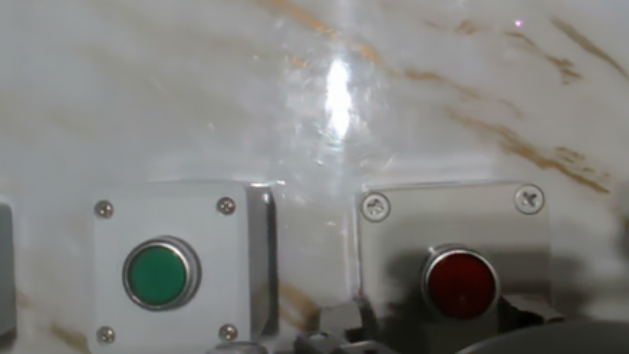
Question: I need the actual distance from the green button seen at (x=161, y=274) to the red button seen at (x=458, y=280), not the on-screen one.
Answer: Best guess: 11.8 cm.

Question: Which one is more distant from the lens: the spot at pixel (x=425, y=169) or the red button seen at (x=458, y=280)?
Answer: The more distant is the spot at pixel (x=425, y=169).

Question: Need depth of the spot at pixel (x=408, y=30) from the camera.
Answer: Around 34.1 cm.

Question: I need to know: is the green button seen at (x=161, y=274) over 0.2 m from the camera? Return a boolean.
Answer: True

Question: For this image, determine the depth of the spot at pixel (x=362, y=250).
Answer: Approximately 25.9 cm.

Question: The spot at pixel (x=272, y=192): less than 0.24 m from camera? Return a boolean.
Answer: False

